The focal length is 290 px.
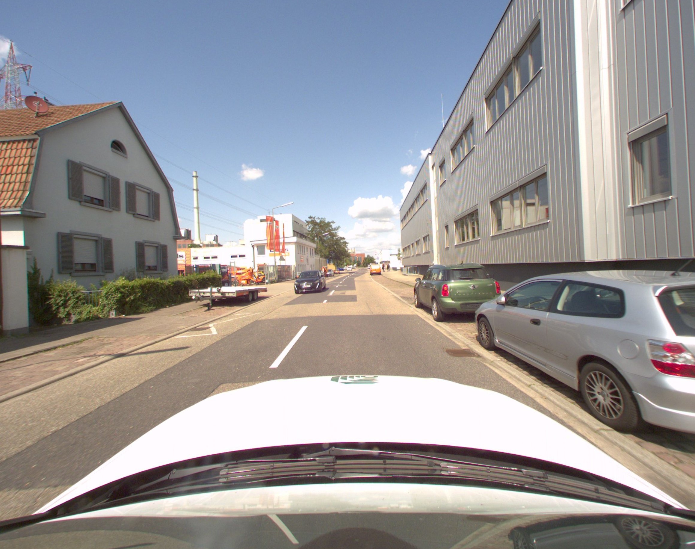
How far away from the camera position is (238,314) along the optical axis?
35.3 feet

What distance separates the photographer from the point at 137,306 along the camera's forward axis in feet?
39.1

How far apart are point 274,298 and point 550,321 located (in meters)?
14.8

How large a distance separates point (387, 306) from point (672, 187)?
8.02 metres

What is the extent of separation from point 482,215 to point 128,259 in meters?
18.5

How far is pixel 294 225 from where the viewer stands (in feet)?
219

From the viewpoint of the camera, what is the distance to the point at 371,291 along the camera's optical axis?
1854cm

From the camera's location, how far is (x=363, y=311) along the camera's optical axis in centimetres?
984

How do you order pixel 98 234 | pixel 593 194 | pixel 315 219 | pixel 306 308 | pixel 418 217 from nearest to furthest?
pixel 593 194 < pixel 306 308 < pixel 98 234 < pixel 418 217 < pixel 315 219

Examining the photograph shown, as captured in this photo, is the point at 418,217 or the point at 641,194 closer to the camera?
the point at 641,194

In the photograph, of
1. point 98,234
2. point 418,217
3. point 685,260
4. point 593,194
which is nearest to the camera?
point 685,260

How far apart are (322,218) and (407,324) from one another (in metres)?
71.4

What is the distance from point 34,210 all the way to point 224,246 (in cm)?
3392

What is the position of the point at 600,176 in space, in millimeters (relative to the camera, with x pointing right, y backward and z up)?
(6734, -7589, 2588)

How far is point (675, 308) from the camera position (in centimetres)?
281

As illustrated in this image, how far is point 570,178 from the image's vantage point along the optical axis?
26.2 ft

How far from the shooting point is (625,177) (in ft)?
23.4

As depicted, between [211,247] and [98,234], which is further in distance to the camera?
[211,247]

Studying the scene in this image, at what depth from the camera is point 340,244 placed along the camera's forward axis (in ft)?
244

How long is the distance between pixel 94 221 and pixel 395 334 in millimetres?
14999

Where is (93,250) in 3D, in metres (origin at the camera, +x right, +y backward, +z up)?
(-11.73, -13.55, 1.09)

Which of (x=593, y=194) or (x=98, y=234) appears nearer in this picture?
(x=593, y=194)

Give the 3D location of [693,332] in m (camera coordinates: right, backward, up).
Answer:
(2.70, -2.25, -0.44)
